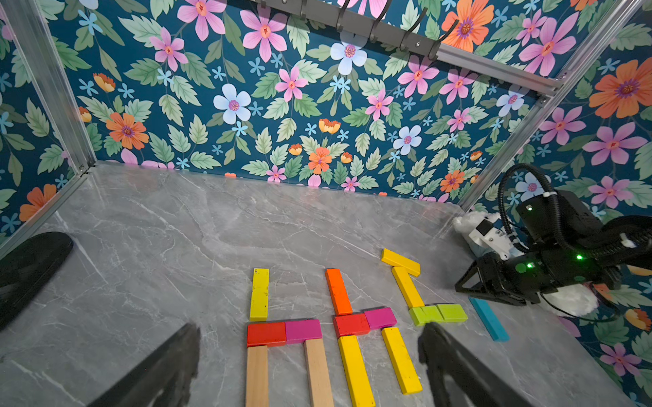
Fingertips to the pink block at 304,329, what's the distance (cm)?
32 cm, roughly.
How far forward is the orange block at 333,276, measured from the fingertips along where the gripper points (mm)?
294 mm in the pointing direction.
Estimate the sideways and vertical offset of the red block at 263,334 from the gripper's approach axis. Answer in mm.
The alignment correction needed for the red block at 263,334 in the gripper's own frame is 81 mm to the left and 243 mm down.
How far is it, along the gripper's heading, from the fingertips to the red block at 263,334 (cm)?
The red block at 263,334 is 17 cm ahead.
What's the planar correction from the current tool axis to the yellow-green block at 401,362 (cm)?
Shift 15 cm to the right and 30 cm down.
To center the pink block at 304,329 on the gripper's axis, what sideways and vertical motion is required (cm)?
The in-plane displacement from the gripper axis to the pink block at 304,329 amounts to 2 cm to the left and 26 cm down.
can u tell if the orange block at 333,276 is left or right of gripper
The orange block at 333,276? right.
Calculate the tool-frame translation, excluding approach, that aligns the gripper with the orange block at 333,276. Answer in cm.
The alignment correction needed for the orange block at 333,276 in the end effector's frame is 4 cm to the right and 25 cm down.
